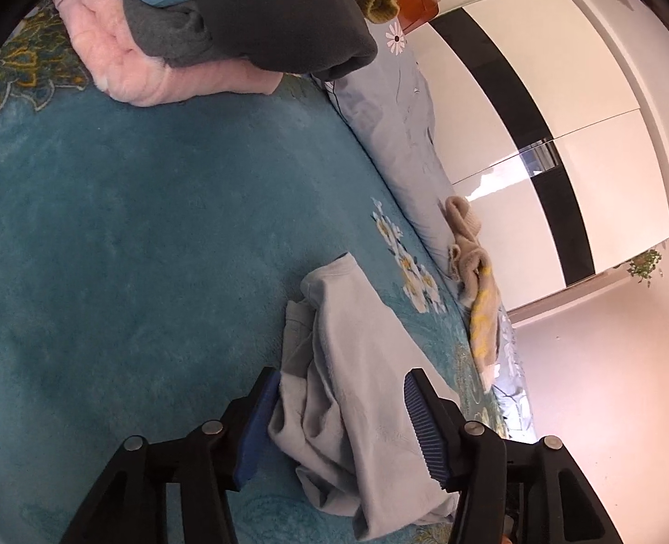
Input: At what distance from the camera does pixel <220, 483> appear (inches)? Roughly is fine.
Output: 2 inches
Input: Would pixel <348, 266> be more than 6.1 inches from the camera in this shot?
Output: Yep
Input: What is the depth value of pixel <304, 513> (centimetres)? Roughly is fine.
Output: 12 centimetres
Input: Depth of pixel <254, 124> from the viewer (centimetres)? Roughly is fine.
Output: 25 centimetres
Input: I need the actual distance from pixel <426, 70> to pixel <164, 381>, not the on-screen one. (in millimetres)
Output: 1975 millimetres
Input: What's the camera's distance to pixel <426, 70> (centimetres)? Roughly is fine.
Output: 139 centimetres
